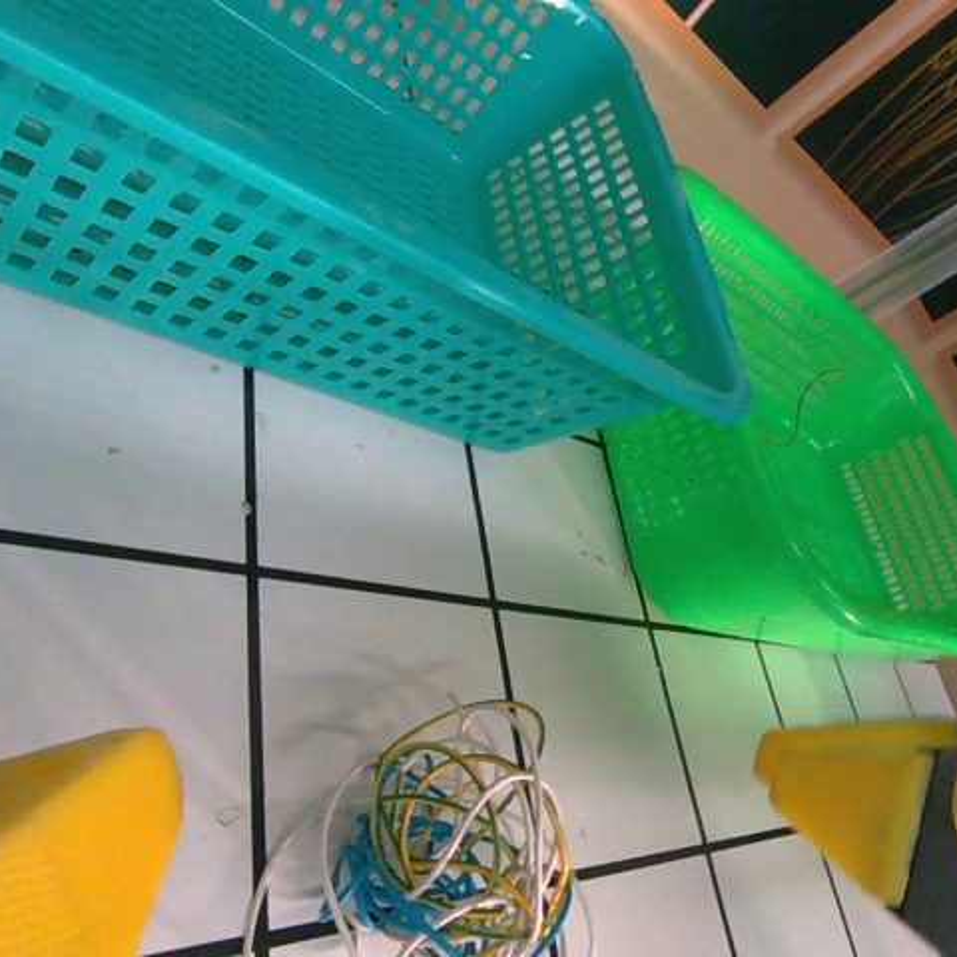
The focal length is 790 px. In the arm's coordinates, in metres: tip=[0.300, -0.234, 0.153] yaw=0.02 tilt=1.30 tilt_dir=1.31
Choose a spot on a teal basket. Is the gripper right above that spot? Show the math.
Teal basket: pixel (409, 244)
Spot straight below the gripper: (87, 944)
Offset right in the image ≈ -0.018 m, ignoring height (the point only appears right of the landing spot because of the viewpoint)
Offset up in the image ≈ 0.130 m
Image right, in the arm's axes = (cos(yaw), sin(yaw)) = (cos(0.02), sin(0.02)) = (1.000, 0.020)
Image up, in the arm's axes = (-sin(yaw), cos(yaw)) = (-0.020, 1.000)
Move = offset right × image right + offset up × image up = -0.018 × (1.000, 0.020) + 0.130 × (-0.020, 1.000) = (-0.021, 0.130) m
Target = tip + move = (0.300, -0.234) + (-0.021, 0.130) = (0.279, -0.104) m
Distance to move = √((-0.021)² + 0.130²) = 0.132 m
Lined up (within 0.02 m)? 0.132 ≥ 0.02, so no
